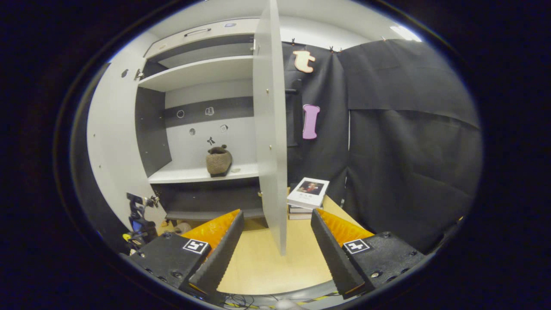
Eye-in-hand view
(1) depth of the surface at (233, 93)
a: 41cm b: 60cm
Solution: b
(2) depth of the shelved shoe @ (219, 159)
a: 27cm b: 41cm
Solution: b
(3) depth of the white shelf @ (181, 175)
a: 13cm b: 76cm c: 23cm d: 42cm
Solution: d
(4) depth of the surface at (205, 141)
a: 63cm b: 41cm c: 27cm d: 18cm
Solution: a
(5) depth of the surface at (307, 154)
a: 104cm b: 55cm
Solution: a
(6) depth of the surface at (183, 188)
a: 63cm b: 33cm
Solution: a
